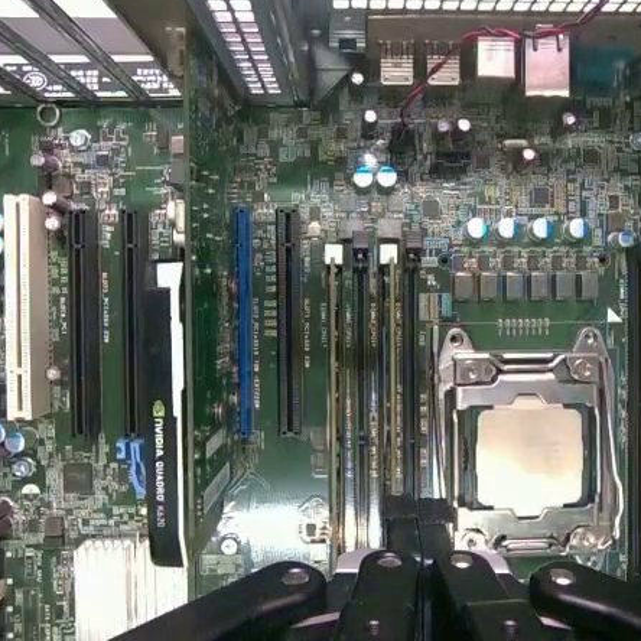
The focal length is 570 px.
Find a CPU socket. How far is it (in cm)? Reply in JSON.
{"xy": [532, 481], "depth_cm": 22.9}
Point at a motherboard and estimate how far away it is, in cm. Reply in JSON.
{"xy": [423, 302], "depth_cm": 23.4}
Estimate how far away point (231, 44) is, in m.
0.175
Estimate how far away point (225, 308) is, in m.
0.199
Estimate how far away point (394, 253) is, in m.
0.220
